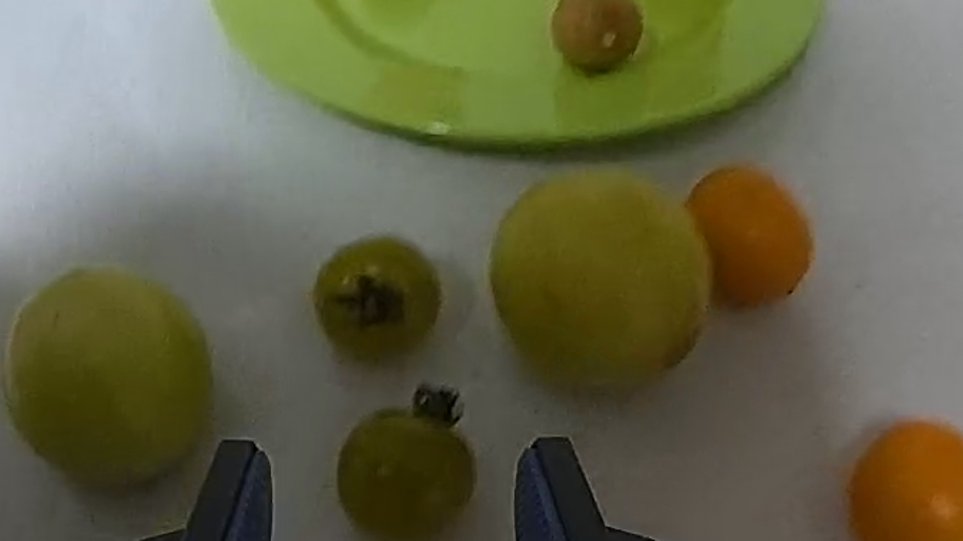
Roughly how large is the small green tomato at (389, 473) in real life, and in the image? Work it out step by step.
Physical span ≈ 2.8 cm
Endpoints: (340, 450), (465, 509)
Apparent span = √((465 - 340)² + (509 - 450)²) = 138 px
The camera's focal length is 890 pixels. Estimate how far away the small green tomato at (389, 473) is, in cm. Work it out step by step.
Distance from the camera = focal length · physical span / apparent span = 890 · 2.8 / 138 = 18.1 cm
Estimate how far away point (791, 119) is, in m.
0.262
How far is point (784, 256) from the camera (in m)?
0.201
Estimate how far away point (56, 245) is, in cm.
25.2
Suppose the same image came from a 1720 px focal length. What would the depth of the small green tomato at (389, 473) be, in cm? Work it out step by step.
Distance from the camera = focal length · physical span / apparent span = 1720 · 2.8 / 138 = 34.9 cm
